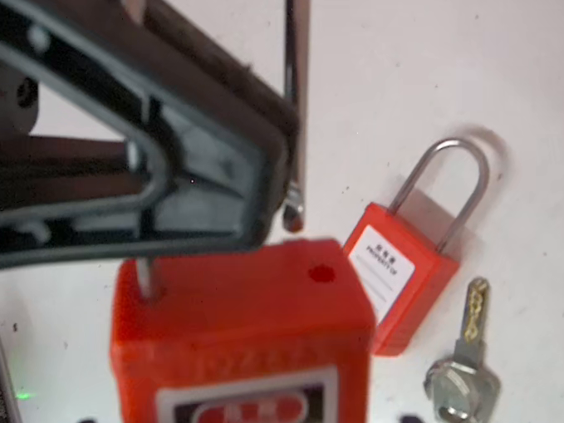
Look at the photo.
(1) How far is the held padlock seen at x=242, y=391 to point x=244, y=414? Report lengths in m.
Solution: About 0.004 m.
(2) Guess how far the held padlock seen at x=242, y=391 is from the lens. Report lengths in m.
Solution: About 0.089 m.
(3) Identify the one closer to the camera: point x=137, y=194 or point x=439, y=386.
Solution: Point x=137, y=194.
(4) How far is point x=35, y=363 beyond point x=541, y=252 as seen from the camera? Report lengths in m.
Solution: About 0.219 m.
(5) For this image, determine the depth of point x=244, y=414. Report lengths in m.
Solution: About 0.090 m.
